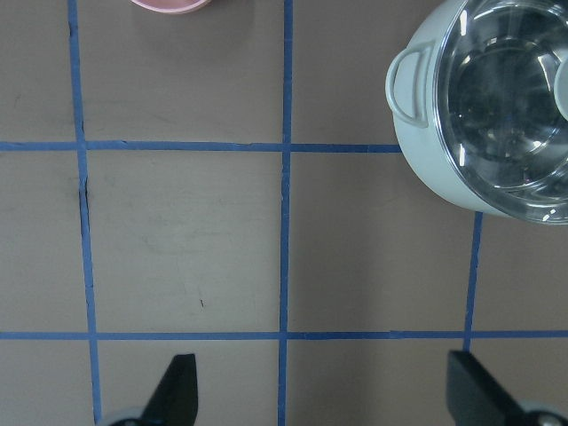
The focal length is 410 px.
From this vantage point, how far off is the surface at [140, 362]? 0.522 m
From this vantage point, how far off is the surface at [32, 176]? 0.480 m
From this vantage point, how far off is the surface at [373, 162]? 0.491 m
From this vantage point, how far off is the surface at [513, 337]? 0.533 m
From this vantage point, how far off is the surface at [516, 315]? 0.528 m
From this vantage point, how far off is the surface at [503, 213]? 0.375 m
